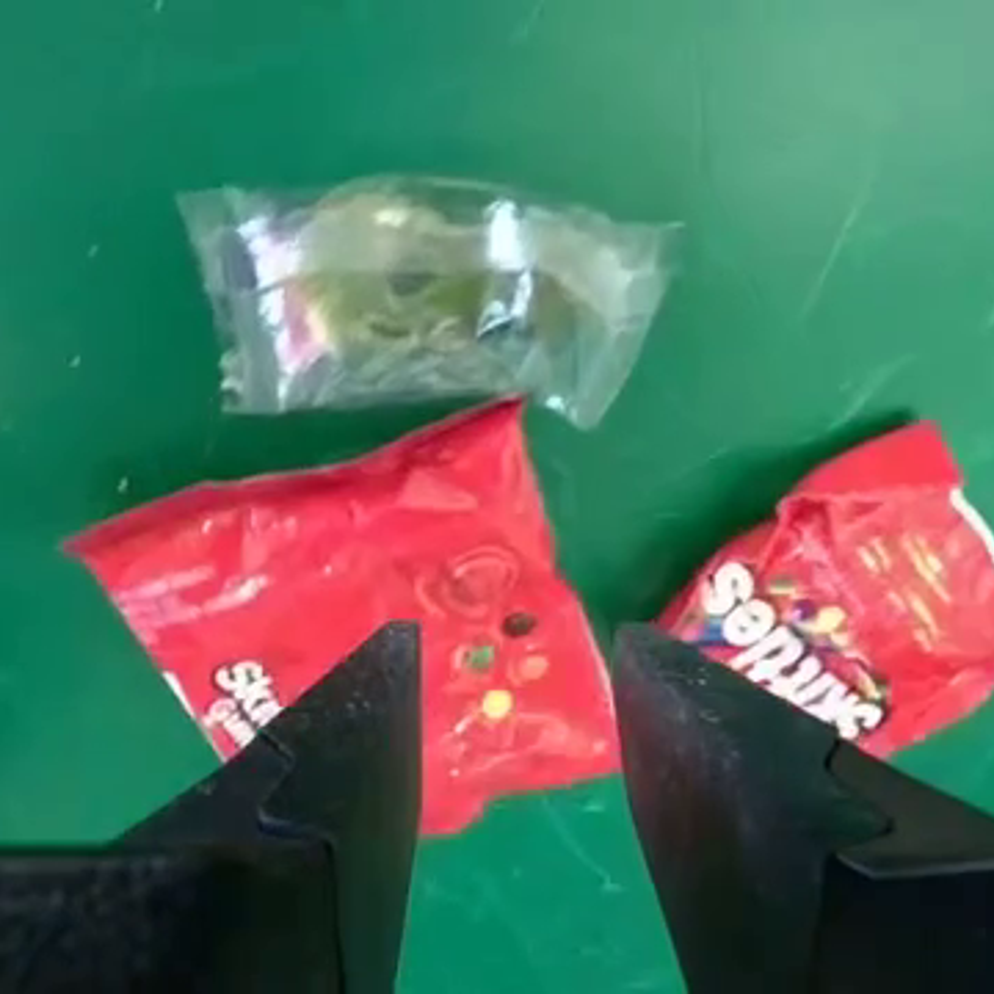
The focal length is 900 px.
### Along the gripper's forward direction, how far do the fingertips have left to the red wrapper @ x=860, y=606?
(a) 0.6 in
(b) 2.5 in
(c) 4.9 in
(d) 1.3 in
b

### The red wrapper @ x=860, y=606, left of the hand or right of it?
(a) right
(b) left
a

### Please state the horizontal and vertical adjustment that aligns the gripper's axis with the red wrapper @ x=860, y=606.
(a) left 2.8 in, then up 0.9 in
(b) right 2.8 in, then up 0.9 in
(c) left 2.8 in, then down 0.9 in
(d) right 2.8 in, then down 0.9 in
d

